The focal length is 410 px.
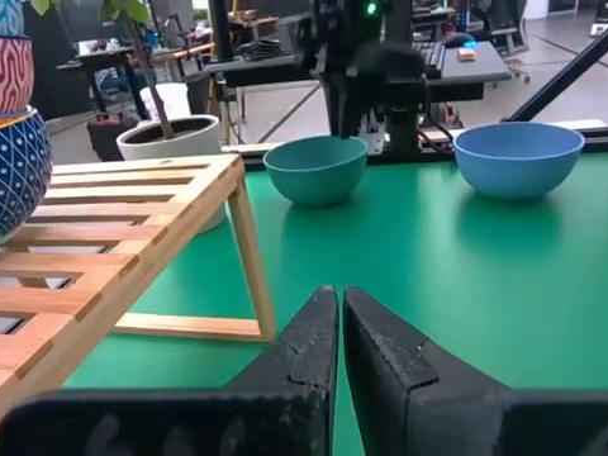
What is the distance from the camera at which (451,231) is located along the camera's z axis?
0.48 metres

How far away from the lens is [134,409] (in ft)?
0.11

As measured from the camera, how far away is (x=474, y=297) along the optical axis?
378mm

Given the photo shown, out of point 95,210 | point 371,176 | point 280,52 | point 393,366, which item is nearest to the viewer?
point 393,366

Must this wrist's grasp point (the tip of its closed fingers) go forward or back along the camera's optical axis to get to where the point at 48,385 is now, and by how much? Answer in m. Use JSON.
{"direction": "forward", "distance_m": 0.026}

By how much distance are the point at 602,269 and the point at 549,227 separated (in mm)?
86

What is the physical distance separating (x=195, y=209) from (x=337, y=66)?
0.915ft

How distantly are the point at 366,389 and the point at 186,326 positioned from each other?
33.5 centimetres

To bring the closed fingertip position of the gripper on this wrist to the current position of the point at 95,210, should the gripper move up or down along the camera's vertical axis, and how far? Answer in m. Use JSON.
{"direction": "up", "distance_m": 0.030}

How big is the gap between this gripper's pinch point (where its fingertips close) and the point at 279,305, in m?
0.30

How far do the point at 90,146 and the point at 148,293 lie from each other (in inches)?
172.81

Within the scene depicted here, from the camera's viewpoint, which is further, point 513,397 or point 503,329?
point 503,329

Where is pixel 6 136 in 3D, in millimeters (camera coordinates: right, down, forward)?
(-137, -43, 188)

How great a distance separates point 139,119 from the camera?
163.12 inches

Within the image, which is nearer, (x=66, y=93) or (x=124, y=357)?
(x=124, y=357)

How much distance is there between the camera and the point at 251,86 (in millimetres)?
1153

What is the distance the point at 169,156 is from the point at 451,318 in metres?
0.36

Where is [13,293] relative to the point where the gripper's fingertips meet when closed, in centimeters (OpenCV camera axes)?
(-13.2, 0.7, 6.1)

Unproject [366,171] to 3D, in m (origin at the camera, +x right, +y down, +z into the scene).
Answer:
(0.104, -0.093, 0.683)

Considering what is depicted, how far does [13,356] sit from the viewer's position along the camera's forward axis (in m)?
0.14

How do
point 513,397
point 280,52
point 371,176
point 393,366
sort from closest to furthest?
point 513,397, point 393,366, point 371,176, point 280,52

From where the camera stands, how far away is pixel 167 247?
0.21m

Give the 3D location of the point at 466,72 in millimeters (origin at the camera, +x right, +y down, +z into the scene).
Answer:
(396, -377, 998)

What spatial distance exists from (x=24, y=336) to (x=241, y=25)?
1237mm

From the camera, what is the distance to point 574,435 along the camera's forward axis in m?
0.04

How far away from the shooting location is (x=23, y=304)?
0.16 metres

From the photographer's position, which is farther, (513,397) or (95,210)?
(95,210)
